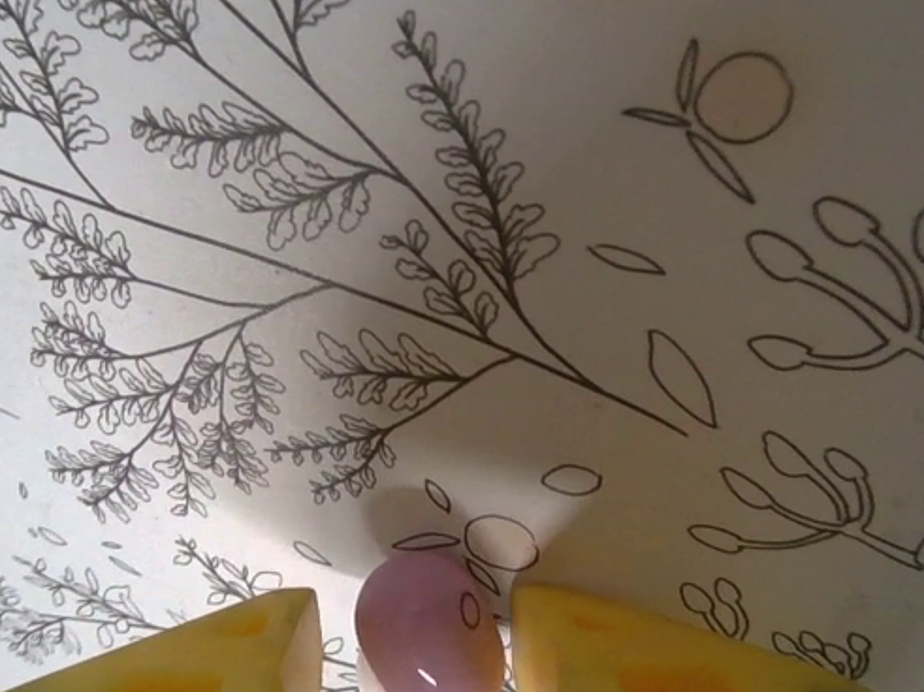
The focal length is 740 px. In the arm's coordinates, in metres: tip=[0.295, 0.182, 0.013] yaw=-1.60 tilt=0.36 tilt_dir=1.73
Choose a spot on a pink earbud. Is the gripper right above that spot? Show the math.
Pink earbud: at (430, 638)
Where the gripper would land: (421, 619)
Offset right in the image ≈ 0.003 m
Offset up in the image ≈ 0.005 m (measured parallel to the ground, though from here the point appears below the landing spot)
Image right, in the arm's axes = (cos(yaw), sin(yaw)) = (cos(-1.60), sin(-1.60)) = (-0.029, -1.000)
Image up, in the arm's axes = (-sin(yaw), cos(yaw)) = (1.000, -0.029)
Move = offset right × image right + offset up × image up = 0.003 × (-0.029, -1.000) + 0.005 × (1.000, -0.029) = (0.005, -0.003) m
New position = tip + move = (0.295, 0.182) + (0.005, -0.003) = (0.300, 0.179) m
Length of the move = √(0.005² + (-0.003)²) = 0.006 m
Lined up (within 0.02 m)? 0.006 < 0.02, so yes
